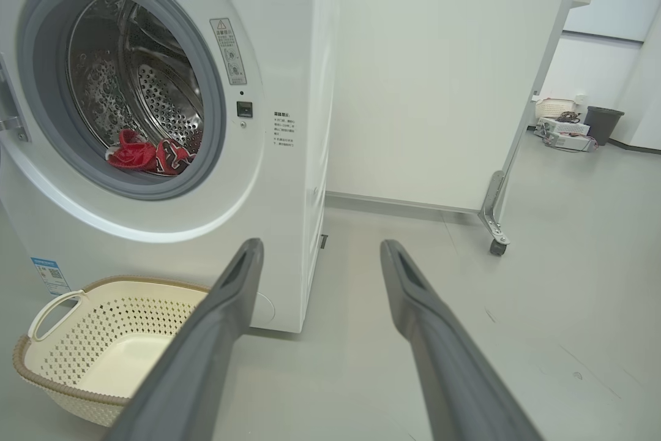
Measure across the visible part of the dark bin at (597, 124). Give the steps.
Physical size ~ 21.7 cm
Endpoints: (584, 121), (613, 129)
Size in pixels = sqrt((613 - 584)**2 + (129 - 121)**2) = 30 px
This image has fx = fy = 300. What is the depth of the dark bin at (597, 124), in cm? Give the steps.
Distance = focal length * physical size / size in pixels = 300 * 21.7 / 30 = 217.0 cm
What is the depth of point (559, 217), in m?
1.204
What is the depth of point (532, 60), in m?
0.782
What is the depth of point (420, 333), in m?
0.072
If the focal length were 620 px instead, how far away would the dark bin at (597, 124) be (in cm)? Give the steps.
Distance = focal length * physical size / size in pixels = 620 * 21.7 / 30 = 448.5 cm
